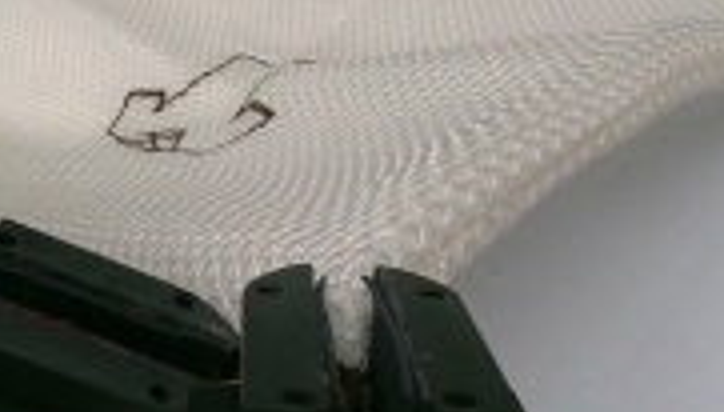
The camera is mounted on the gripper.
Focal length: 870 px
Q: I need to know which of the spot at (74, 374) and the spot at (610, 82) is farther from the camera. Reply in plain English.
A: That would be the spot at (610, 82).
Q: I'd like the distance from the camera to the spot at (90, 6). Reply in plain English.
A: Roughly 32.5 cm from the viewpoint.
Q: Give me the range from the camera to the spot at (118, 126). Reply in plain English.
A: Roughly 27.5 cm.
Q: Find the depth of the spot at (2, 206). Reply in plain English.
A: About 23.1 cm.
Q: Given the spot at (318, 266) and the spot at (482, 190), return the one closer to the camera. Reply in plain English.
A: That's the spot at (318, 266).
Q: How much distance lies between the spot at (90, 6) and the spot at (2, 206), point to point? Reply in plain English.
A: About 12.0 cm, straight-line.
